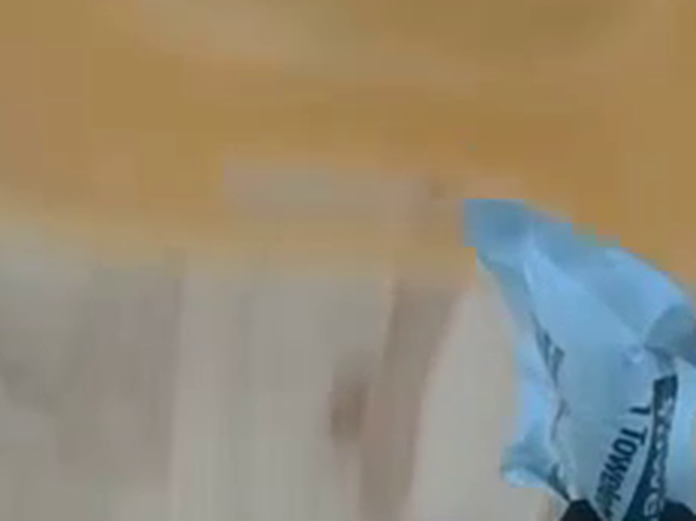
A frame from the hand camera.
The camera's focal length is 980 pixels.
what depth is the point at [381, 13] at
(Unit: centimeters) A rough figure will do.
20 cm.
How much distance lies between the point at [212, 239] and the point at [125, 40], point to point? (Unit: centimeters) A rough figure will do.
5 cm.
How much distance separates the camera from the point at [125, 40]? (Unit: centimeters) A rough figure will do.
20 cm.
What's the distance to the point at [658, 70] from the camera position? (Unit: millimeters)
193 mm.
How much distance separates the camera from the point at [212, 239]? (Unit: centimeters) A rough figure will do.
16 cm.
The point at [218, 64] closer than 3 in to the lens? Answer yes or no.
No.
